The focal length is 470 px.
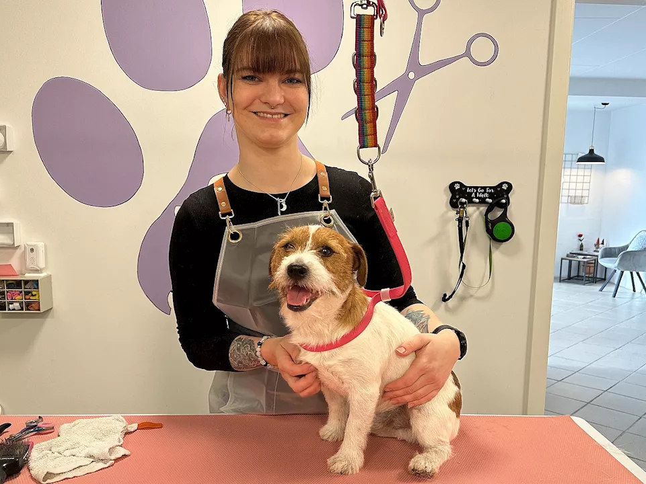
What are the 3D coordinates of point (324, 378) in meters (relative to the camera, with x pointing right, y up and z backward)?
(0.00, -0.30, -1.05)

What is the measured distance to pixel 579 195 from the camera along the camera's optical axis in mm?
9225

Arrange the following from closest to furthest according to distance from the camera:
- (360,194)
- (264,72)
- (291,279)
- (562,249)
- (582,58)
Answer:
(291,279), (264,72), (360,194), (582,58), (562,249)

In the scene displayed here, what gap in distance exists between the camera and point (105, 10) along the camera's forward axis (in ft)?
6.03

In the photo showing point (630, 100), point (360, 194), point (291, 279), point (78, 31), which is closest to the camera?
point (291, 279)

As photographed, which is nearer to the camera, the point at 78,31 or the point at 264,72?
the point at 264,72

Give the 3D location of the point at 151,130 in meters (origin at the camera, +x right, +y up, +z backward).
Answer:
(-0.68, 0.44, -1.91)

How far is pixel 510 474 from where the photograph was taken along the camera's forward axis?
1059 millimetres

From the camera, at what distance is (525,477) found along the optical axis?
1.05 m

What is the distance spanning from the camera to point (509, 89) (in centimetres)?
190

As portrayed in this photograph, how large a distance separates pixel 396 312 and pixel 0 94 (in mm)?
1770

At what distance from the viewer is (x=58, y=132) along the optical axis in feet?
6.20

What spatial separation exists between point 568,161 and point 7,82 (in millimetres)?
9639

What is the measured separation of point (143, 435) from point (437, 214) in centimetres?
135

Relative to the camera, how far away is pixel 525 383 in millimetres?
2046

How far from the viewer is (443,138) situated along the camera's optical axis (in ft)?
6.36

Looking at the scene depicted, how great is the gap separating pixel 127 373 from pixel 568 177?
9.52m

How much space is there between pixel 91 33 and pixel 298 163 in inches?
45.8

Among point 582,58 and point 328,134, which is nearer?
point 328,134

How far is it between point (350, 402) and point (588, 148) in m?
9.78

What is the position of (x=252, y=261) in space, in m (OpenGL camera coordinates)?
(-0.18, -0.05, -1.23)

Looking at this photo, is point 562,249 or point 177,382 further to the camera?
point 562,249

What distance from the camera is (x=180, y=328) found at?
1.31 meters
